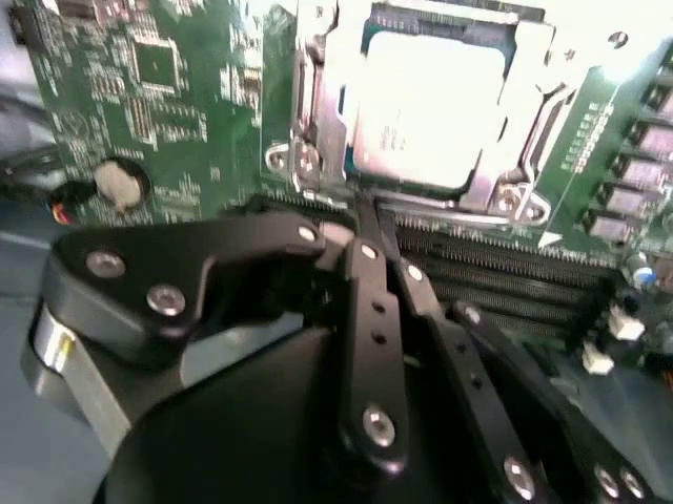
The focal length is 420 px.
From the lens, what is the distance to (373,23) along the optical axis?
0.382 feet

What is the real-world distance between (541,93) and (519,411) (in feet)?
0.29

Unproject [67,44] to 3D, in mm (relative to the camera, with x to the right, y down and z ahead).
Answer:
(-94, -72, 145)

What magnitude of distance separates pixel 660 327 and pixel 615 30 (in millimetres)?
115

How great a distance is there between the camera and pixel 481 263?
0.16 m

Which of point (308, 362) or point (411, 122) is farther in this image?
point (411, 122)

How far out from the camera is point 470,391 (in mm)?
78

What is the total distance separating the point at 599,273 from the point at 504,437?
10.9 centimetres

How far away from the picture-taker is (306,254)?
0.11m

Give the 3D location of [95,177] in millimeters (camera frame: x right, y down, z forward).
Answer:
(-98, -29, 169)

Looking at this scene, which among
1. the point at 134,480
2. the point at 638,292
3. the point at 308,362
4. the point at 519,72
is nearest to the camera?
the point at 134,480

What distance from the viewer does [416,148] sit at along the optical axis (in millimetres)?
133

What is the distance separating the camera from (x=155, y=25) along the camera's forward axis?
13.5 centimetres

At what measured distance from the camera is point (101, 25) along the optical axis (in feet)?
0.46

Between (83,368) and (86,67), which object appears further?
(86,67)

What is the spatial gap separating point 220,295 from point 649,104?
130 millimetres

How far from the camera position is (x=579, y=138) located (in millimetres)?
128
